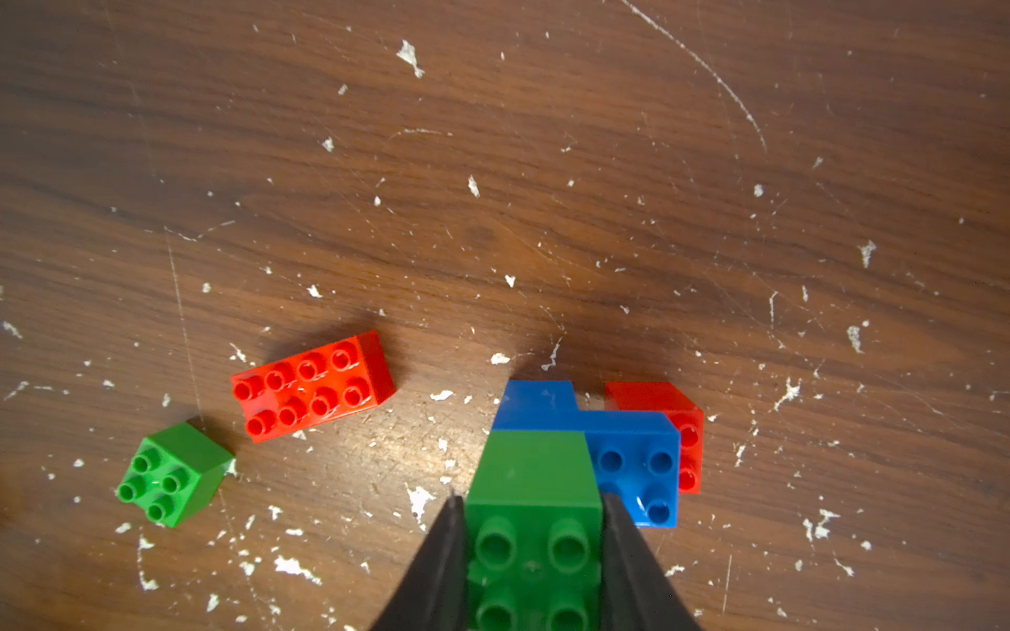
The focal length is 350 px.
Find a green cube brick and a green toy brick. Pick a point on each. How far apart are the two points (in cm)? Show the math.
Green cube brick: pixel (534, 507), depth ≈ 7.6 cm
Green toy brick: pixel (177, 471), depth ≈ 16.7 cm
Offset in the image plane ≈ 16.9 cm
Depth offset = 16.7 − 7.6 = 9.1 cm
Distance = √(offset in the image plane² + depth offset²) = √(16.9² + 9.1²) = 19.2 cm
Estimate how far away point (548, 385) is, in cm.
16.3
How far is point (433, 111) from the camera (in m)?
0.164
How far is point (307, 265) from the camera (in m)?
0.175
